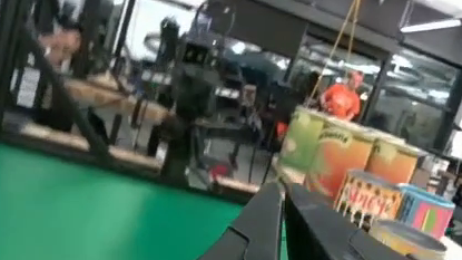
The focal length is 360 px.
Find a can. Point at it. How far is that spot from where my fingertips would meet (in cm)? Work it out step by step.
Where the fingertips would meet: pixel (289, 201), depth ≈ 10.9 cm
Can: pixel (370, 196), depth ≈ 35.1 cm
Ahead = object depth − fingertip depth = 35.1 − 10.9 = 24.2 cm
Right of the fingertips ≈ 10.2 cm
Down from the fingertips ≈ 3.7 cm
Straight-line distance = √(ahead² + right² + down²) = √(24.2² + 10.2² + 3.7²) = 26.5 cm
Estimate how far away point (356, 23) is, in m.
4.816
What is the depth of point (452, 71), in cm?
522.9
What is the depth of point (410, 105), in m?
5.239
